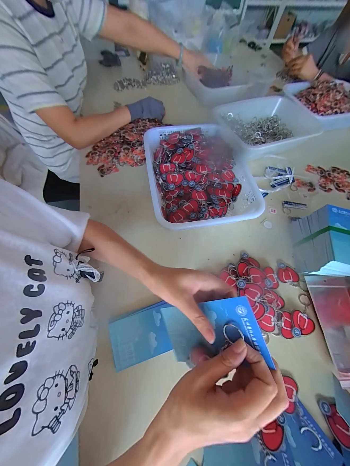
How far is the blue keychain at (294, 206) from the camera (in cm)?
47.1
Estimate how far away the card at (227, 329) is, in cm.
21.0
